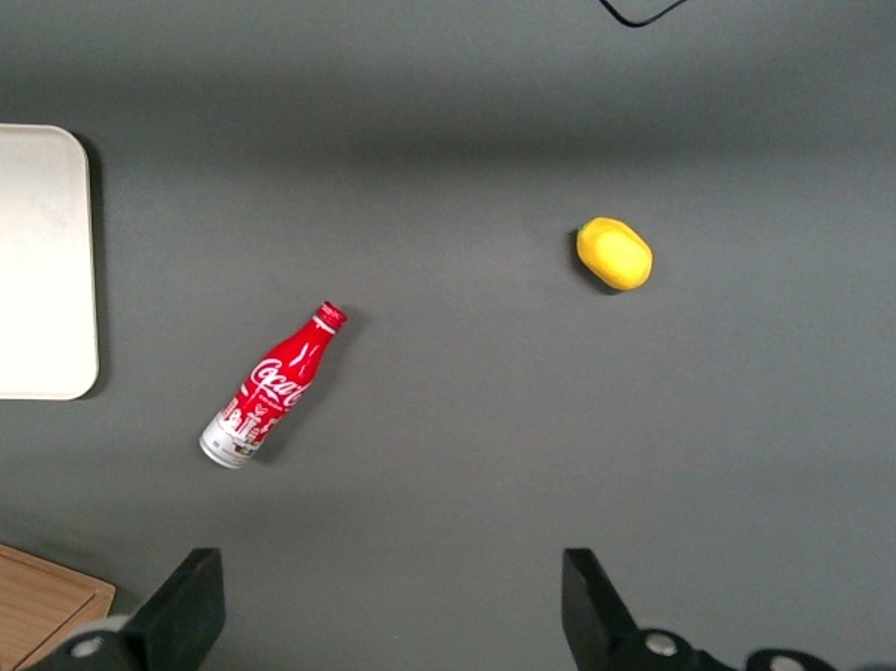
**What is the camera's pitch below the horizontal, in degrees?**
83°

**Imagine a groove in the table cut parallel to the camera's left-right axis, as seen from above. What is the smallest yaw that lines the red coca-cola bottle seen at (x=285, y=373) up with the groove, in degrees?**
49°

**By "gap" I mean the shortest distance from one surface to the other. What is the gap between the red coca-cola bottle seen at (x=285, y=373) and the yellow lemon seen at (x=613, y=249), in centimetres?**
23 centimeters

